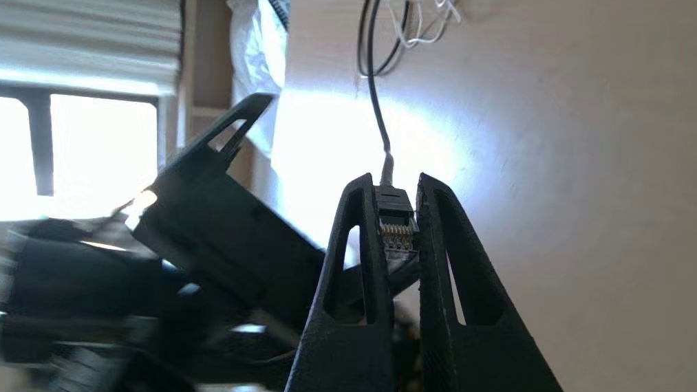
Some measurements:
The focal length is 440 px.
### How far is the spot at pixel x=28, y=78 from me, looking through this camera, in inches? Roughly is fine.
79 inches.

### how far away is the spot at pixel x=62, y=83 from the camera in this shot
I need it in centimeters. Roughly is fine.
208 centimeters.

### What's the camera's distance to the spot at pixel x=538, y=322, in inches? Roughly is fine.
16 inches.

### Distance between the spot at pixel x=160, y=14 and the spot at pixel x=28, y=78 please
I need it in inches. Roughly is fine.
25 inches.

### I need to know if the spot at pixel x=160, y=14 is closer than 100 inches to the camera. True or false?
True.

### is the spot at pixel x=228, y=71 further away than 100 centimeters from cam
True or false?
True.

